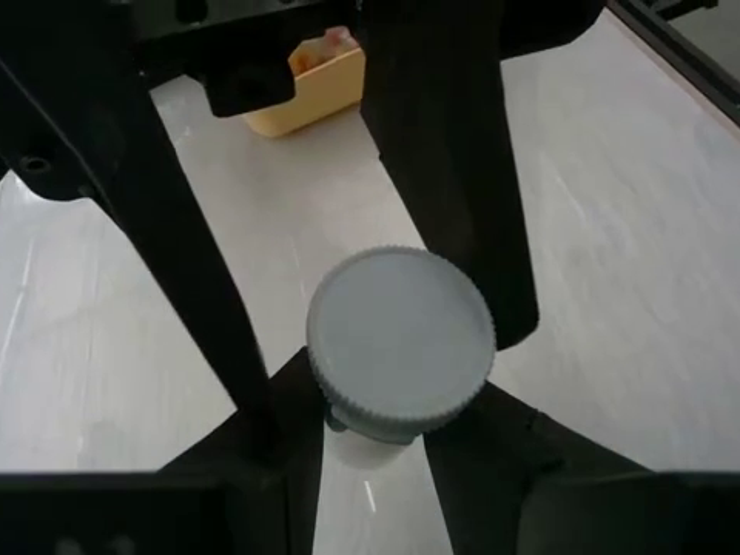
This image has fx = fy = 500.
Input: So is the round white ribbed cap at pixel column 401, row 339 further from the camera than 20 cm, would you say?
Output: No
Input: i need the depth for the surface at column 703, row 364
(in cm) Use a full sentence.
Output: Along the camera's viewing axis, the surface at column 703, row 364 is 24.8 cm out.
Input: Need depth of the surface at column 521, row 512 from the camera. (in cm) Use a full sentence.
Output: The camera is separated from the surface at column 521, row 512 by 6.2 cm.
Input: How much distance separates the camera from the surface at column 326, row 492? (in cm) Use a full sentence.
Output: The estimated depth of the surface at column 326, row 492 from the camera is 26.2 cm.
Input: Give an estimate of the distance between the round white ribbed cap at pixel column 401, row 339 and the surface at column 521, row 512. (in cm) Use a full sentence.
Output: Going straight from the round white ribbed cap at pixel column 401, row 339 to the surface at column 521, row 512 covers 2.9 cm.
Input: Does the surface at column 332, row 167 sit beyond the 20 cm mark from the camera?
Output: Yes
